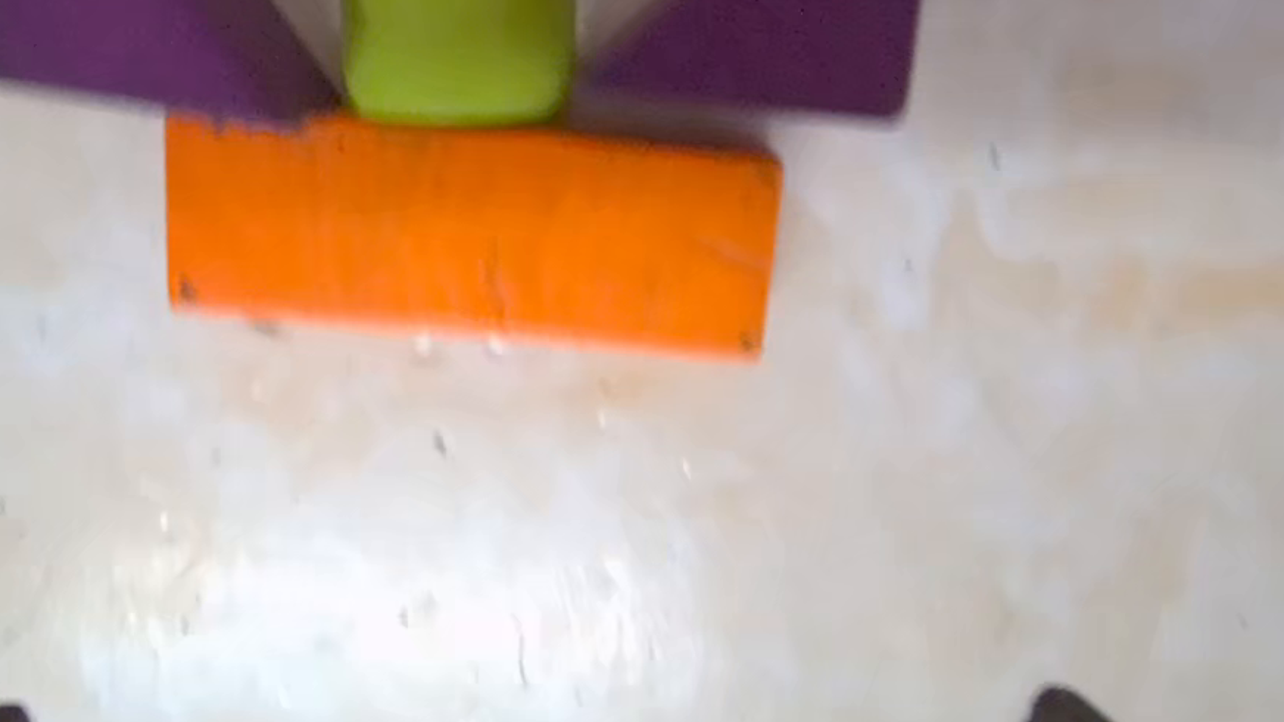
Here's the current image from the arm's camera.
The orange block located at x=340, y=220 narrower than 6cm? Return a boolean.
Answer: True
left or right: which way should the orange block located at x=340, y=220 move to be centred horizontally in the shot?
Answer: Right
